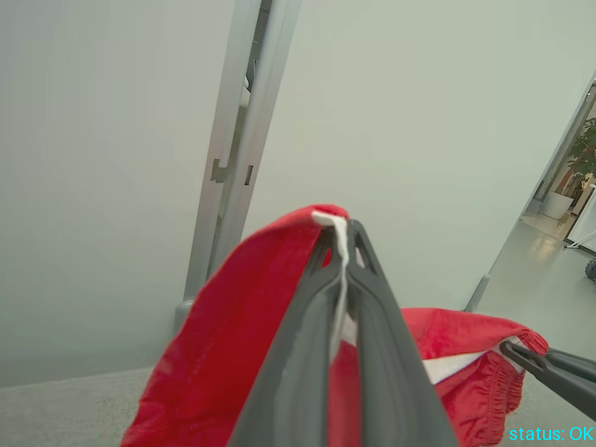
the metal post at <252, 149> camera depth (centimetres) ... 49.7
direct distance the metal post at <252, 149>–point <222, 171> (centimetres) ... 5.9
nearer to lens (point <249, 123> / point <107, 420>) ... point <107, 420>
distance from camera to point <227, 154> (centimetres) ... 48.6
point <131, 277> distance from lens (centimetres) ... 51.5
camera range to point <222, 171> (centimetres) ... 49.5
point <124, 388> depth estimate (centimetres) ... 28.5
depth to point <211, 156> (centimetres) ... 47.7
